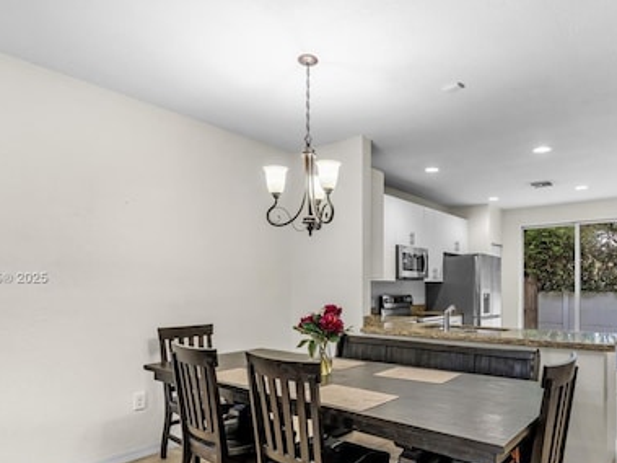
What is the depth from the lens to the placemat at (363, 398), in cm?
213.5
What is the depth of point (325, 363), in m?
2.506
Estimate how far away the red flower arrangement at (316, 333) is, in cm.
242.4
